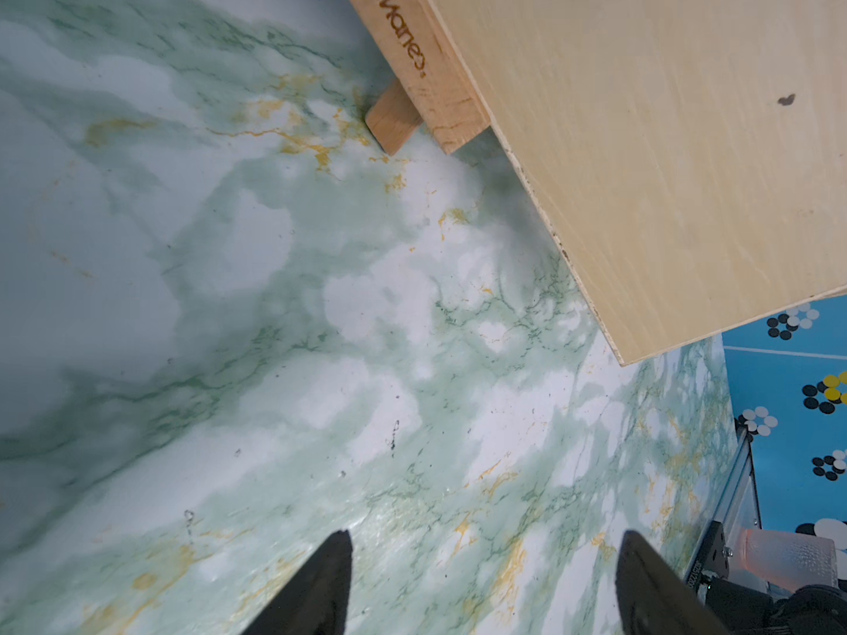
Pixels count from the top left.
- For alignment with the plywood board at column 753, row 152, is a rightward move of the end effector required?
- yes
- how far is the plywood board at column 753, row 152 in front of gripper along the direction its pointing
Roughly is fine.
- 105 mm forward.
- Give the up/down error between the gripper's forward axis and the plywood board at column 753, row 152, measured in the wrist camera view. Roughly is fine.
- Should be 77 mm up.
